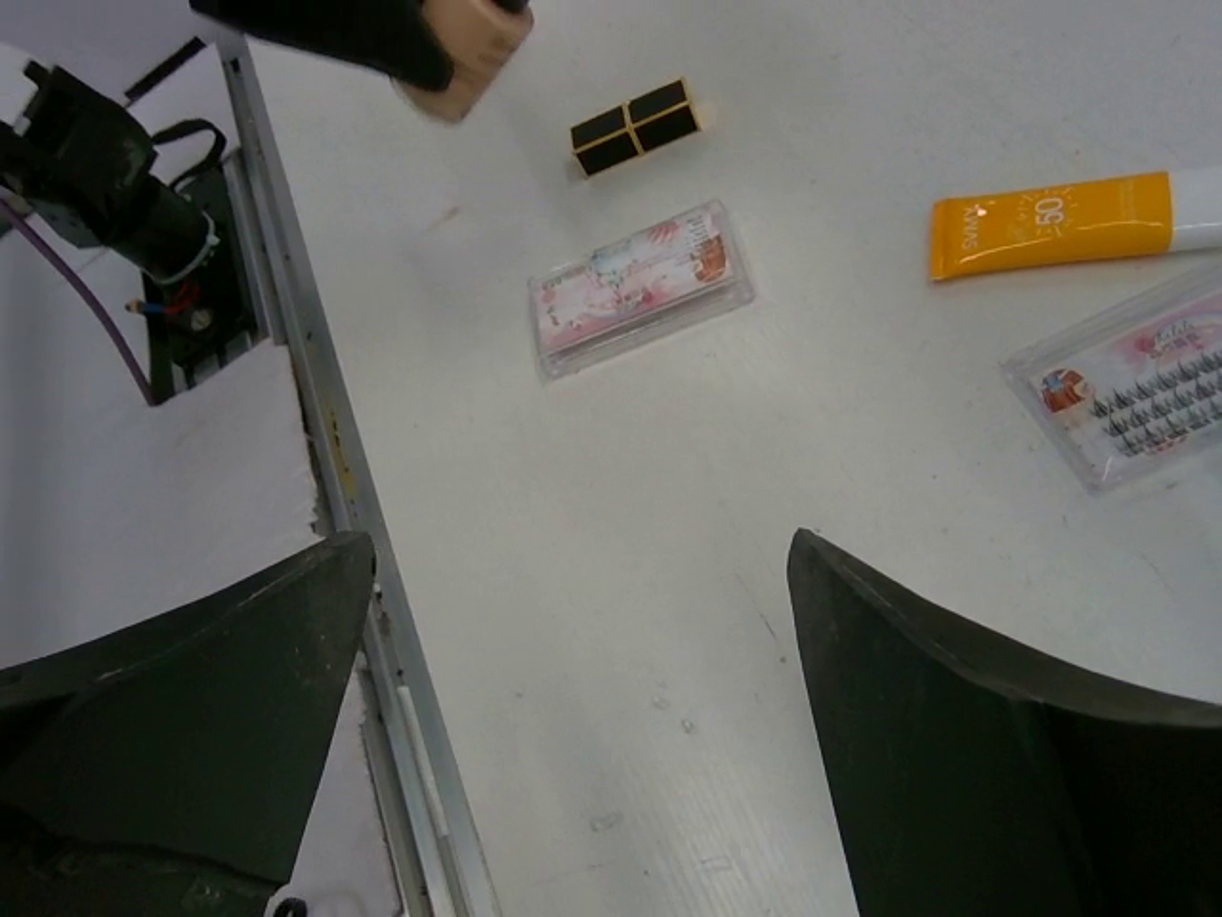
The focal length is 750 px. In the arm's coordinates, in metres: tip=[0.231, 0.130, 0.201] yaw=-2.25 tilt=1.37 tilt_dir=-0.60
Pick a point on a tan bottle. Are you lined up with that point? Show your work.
Tan bottle: at (482, 33)
Going straight down, the gripper lands at: (773, 698)
Offset right in the picture ≈ -0.047 m
Offset up in the picture ≈ 0.203 m
Picture right, in the arm's axes = (cos(yaw), sin(yaw)) = (cos(-2.25), sin(-2.25)) = (-0.628, -0.778)
Picture up, in the arm's axes = (-sin(yaw), cos(yaw)) = (0.778, -0.628)
Move = offset right · picture right + offset up · picture up = -0.047 · (-0.628, -0.778) + 0.203 · (0.778, -0.628) = (0.187, -0.091) m
Goal = tip + move = (0.231, 0.130) + (0.187, -0.091) = (0.418, 0.039) m
Length of the move = √(0.187² + (-0.091)²) = 0.208 m
Lined up (within 0.02 m)? 0.208 ≥ 0.02, so no
